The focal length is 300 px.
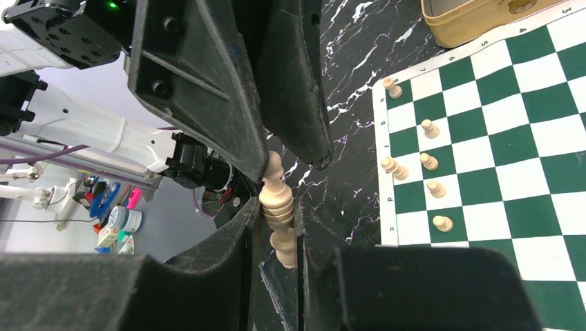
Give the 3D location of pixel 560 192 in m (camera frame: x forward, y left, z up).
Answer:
(0.267, -0.240, -0.021)

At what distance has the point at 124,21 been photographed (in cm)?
21.8

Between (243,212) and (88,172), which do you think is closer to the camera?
(243,212)

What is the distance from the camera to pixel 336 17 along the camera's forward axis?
0.561 meters

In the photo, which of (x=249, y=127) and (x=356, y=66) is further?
(x=356, y=66)

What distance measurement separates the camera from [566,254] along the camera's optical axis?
0.826 feet

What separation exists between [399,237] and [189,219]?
493 millimetres

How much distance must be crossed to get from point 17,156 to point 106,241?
0.351 meters

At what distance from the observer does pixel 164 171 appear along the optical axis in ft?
1.661

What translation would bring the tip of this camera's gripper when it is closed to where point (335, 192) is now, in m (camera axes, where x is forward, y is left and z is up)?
(0.286, -0.069, -0.017)

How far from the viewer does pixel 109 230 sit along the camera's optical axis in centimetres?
88.2

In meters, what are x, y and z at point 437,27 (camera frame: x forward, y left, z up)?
(0.357, -0.173, 0.170)

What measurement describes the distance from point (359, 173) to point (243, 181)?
252 millimetres

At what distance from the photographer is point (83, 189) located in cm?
113.9

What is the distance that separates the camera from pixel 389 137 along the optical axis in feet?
1.322

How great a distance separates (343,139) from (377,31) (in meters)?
0.189

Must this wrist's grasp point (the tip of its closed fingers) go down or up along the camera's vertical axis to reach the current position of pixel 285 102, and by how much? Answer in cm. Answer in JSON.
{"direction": "up", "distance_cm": 5.2}

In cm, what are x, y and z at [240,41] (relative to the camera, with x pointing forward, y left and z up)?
(12.5, 2.2, 5.3)

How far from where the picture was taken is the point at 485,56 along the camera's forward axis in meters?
0.349

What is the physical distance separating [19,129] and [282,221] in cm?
42.6

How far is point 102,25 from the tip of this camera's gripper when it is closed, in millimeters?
180

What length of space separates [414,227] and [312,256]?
0.993 ft

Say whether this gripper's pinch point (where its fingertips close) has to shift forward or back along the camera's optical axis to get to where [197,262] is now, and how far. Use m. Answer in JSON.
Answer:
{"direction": "back", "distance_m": 0.080}

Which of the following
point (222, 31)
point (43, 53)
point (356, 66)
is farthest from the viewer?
point (356, 66)

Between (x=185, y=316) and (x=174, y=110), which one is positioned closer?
(x=185, y=316)

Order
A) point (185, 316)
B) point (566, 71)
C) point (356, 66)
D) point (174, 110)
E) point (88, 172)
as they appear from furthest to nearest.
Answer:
point (88, 172) → point (356, 66) → point (566, 71) → point (174, 110) → point (185, 316)

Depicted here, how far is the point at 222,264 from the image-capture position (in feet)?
0.219
